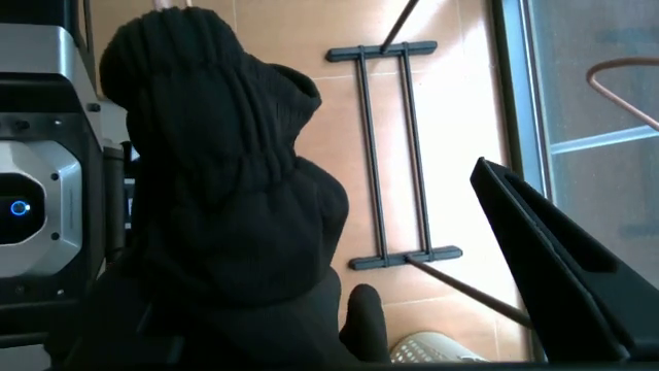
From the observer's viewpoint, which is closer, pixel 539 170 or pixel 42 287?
pixel 42 287

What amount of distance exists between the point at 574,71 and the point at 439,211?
0.647m

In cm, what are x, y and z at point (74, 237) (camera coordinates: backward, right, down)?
(-34.8, -26.4, 5.3)

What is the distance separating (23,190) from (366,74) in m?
0.995

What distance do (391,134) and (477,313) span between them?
0.687 m

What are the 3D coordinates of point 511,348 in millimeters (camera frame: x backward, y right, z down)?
(-1138, 653, 564)

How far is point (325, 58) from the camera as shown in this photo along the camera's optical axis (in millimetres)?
1129

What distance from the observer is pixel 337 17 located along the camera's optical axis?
1132mm

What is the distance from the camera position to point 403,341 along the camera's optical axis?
1.122 metres

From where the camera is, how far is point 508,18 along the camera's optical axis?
3.675ft

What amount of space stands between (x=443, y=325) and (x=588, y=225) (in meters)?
0.588

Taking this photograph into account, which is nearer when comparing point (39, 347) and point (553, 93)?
point (39, 347)

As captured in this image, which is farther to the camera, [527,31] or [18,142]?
[527,31]

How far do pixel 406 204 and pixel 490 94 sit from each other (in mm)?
490

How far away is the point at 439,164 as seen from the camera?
1.137 meters

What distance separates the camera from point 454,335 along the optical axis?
113.6 centimetres

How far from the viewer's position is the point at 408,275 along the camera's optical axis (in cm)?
113.1

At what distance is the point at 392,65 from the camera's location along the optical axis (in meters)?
1.140

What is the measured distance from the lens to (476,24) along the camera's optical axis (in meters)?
1.151

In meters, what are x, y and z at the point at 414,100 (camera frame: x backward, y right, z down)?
(-1.139, 0.311, -0.299)

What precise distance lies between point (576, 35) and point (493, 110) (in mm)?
344
